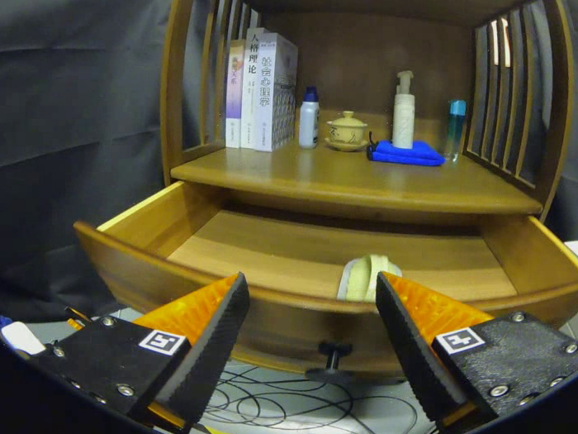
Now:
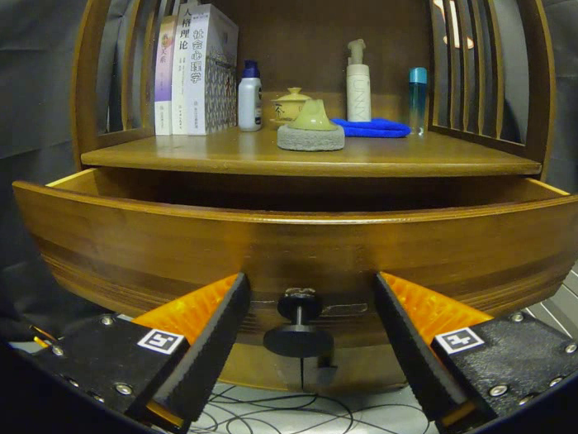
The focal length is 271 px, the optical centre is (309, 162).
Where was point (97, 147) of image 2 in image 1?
[182, 162]
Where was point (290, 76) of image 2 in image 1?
[343, 95]
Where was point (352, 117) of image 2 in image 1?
[396, 142]
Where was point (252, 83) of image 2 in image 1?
[312, 107]
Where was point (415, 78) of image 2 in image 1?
[455, 110]
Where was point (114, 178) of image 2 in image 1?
[196, 187]
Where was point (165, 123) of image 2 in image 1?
[235, 137]
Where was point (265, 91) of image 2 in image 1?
[322, 111]
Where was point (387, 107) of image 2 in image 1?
[428, 131]
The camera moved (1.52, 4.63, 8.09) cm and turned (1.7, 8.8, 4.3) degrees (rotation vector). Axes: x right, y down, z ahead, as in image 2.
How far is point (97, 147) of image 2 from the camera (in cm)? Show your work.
Same point in image 1: (182, 162)
Lens distortion: too large to triangulate
Depth ≈ 26.0 cm
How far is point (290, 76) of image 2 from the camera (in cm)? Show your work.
Same point in image 1: (343, 95)
Lens distortion: too large to triangulate
Depth ≈ 54.3 cm
